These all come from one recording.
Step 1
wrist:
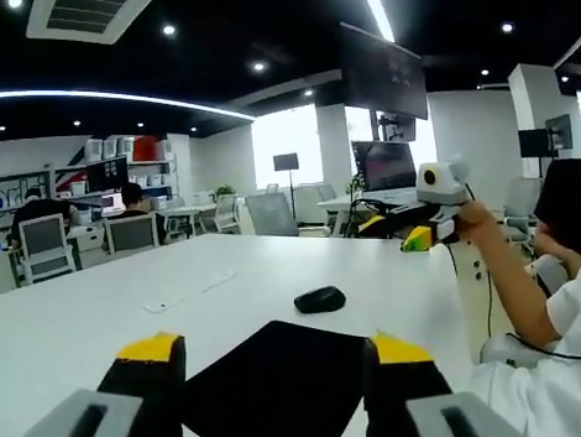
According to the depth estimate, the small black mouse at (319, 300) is 0.5m from the camera.
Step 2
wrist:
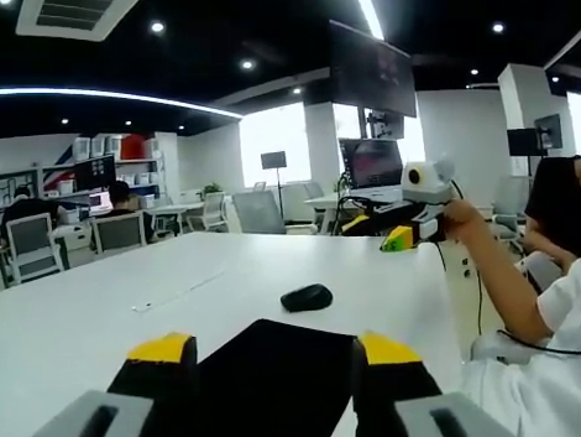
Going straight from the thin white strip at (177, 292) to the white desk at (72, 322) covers 0.3m.
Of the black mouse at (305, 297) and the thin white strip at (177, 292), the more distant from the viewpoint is the thin white strip.
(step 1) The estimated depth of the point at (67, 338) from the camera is 0.3m.
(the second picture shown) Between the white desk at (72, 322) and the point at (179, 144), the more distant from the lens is the point at (179, 144).
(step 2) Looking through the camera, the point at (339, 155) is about 5.1m away.
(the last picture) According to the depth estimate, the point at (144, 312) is 0.5m from the camera.
